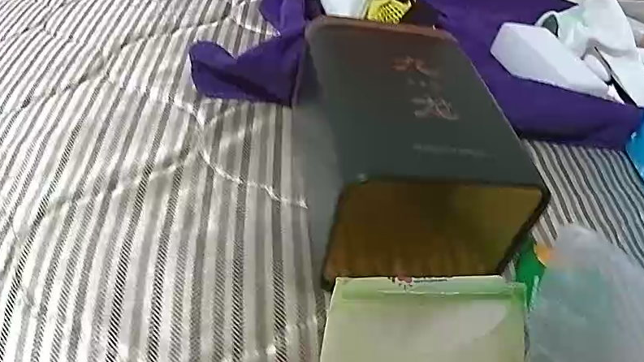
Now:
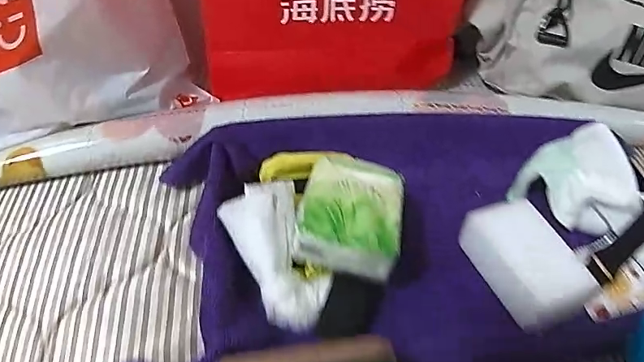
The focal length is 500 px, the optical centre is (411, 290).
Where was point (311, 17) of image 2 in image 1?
out of view
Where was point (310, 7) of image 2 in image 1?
out of view
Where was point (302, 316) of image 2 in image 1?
hidden
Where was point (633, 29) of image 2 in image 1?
out of view
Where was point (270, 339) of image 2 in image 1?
hidden
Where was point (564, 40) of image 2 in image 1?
out of view
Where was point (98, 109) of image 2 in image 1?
out of view
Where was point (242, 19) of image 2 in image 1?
out of view
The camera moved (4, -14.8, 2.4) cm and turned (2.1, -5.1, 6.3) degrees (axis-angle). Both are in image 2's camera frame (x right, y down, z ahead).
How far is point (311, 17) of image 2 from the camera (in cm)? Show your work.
Same point in image 1: out of view, so can't triangulate
Depth ≈ 36.5 cm
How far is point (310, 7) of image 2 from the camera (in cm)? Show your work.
Same point in image 1: out of view, so can't triangulate
Depth ≈ 35.8 cm
